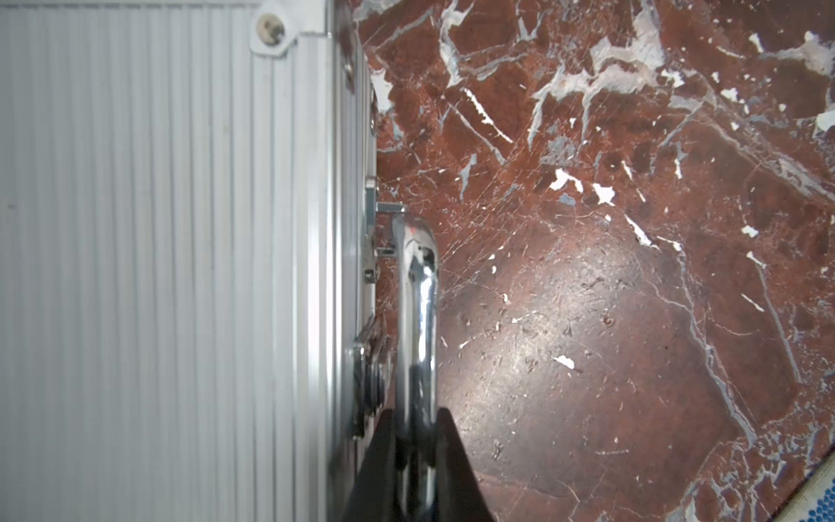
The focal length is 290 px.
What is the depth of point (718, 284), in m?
0.156
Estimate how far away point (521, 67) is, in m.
0.147
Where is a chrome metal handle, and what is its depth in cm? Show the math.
Location: (415, 247)
Opposite edges: (396, 366), (436, 366)
Span in pixels = 436 - 396 = 40 px
Real span ≈ 1.1 cm
Distance = focal length × real span / span in pixels = 290 × 1.1 / 40 = 8.0 cm
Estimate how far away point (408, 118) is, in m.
0.145
